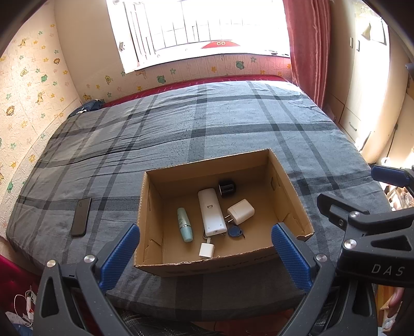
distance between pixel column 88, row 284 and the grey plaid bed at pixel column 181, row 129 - 65 centimetres
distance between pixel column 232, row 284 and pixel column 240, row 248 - 8 centimetres
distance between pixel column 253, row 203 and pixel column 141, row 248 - 28 centimetres
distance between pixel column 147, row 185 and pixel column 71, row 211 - 40 centimetres
